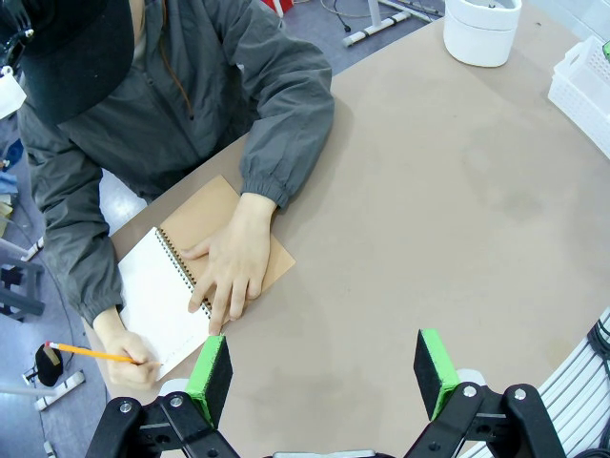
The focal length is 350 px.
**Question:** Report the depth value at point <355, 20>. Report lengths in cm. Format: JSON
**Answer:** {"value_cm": 187.9}

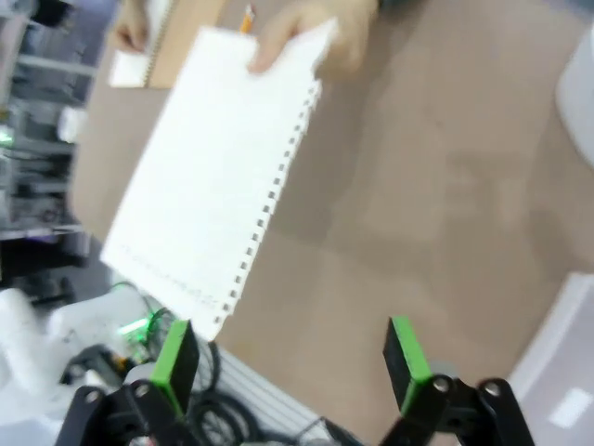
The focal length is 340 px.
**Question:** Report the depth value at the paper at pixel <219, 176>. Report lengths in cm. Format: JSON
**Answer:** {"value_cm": 22.4}

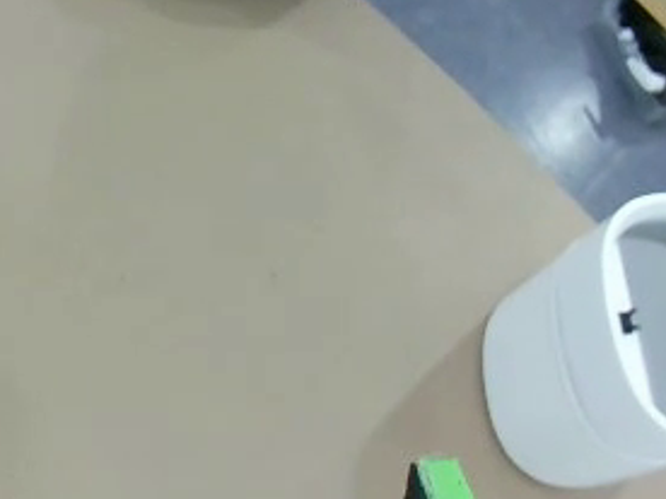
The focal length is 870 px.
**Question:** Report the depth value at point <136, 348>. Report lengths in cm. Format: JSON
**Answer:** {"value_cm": 46.9}

